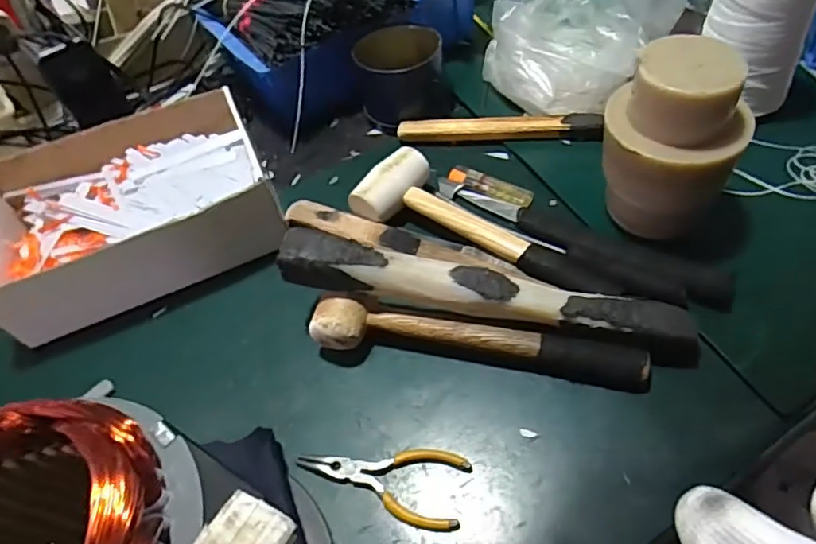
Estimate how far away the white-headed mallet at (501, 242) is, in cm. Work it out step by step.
Edge pixels: (360, 180), (685, 296)
Physical size across the view ≈ 30.7 cm
Size in the image = √((685 − 360)² + (296 − 180)²) = 345 px
Focal length ≈ 560 px
Distance from the camera = focal length × physical size ÷ size in the image = 560 × 30.7 ÷ 345 = 49.8 cm
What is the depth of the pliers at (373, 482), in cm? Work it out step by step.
Edge pixels: (298, 458), (459, 527)
Physical size across the view ≈ 12.2 cm
Size in the image = √((459 − 298)² + (527 − 458)²) = 175 px
Distance from the camera = focal length × physical size ÷ size in the image = 560 × 12.2 ÷ 175 = 39.0 cm
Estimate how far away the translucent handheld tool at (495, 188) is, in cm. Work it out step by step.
Edge pixels: (449, 170), (532, 202)
Physical size across the view ≈ 8.8 cm
Size in the image = √((532 − 449)² + (202 − 170)²) = 89 px
Distance from the camera = focal length × physical size ÷ size in the image = 560 × 8.8 ÷ 89 = 55.4 cm
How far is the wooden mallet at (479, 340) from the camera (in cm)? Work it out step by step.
Edge pixels: (309, 319), (651, 366)
Physical size across the view ≈ 26.6 cm
Size in the image = √((651 − 309)² + (366 − 319)²) = 345 px
Distance from the camera = focal length × physical size ÷ size in the image = 560 × 26.6 ÷ 345 = 43.2 cm
